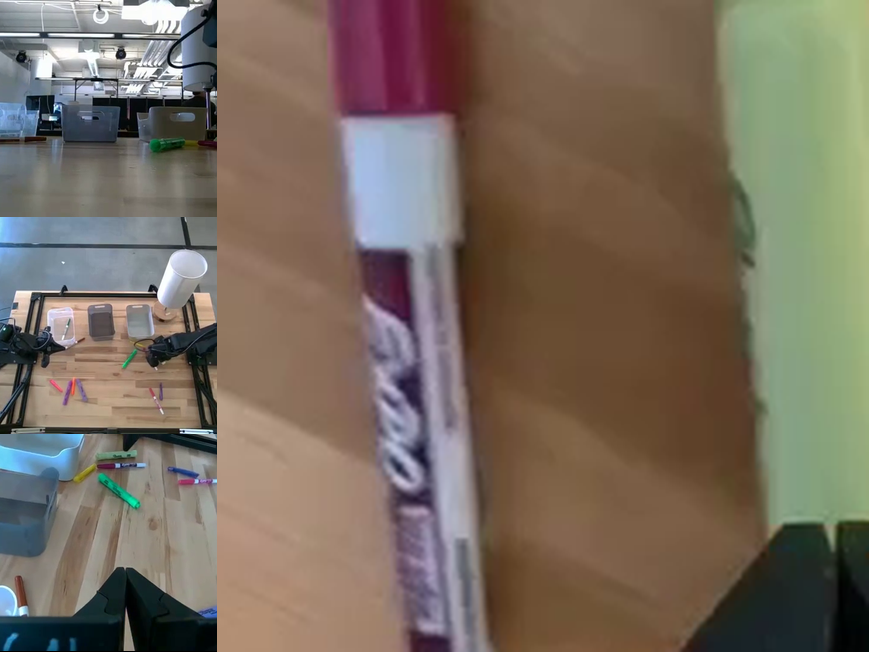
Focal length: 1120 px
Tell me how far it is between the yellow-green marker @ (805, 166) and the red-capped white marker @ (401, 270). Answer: 44 mm.
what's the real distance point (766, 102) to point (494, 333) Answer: 42 mm.
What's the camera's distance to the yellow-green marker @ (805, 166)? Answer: 111 mm.
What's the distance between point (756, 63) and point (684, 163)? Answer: 17 mm.
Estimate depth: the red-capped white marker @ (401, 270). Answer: 124 mm.
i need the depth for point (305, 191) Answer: 133 mm.
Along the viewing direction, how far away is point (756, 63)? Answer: 111 mm.
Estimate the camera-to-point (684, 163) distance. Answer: 124 mm.
